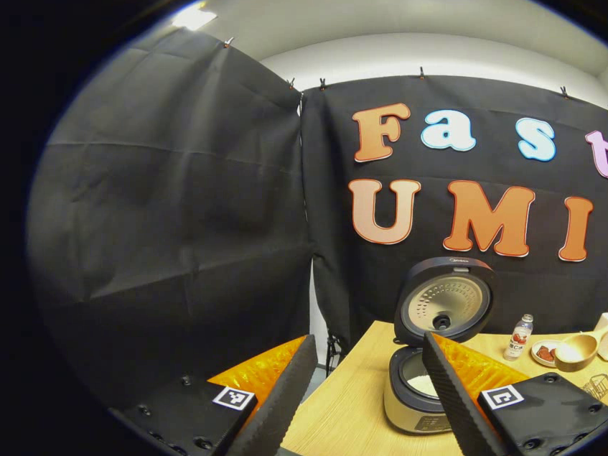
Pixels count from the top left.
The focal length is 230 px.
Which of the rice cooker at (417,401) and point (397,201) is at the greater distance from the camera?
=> point (397,201)
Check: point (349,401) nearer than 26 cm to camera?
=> no
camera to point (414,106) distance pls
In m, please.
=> about 0.823 m
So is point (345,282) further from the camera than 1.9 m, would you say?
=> no
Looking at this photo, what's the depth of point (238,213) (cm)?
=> about 77.8 cm
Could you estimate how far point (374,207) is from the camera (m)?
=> about 0.950 m
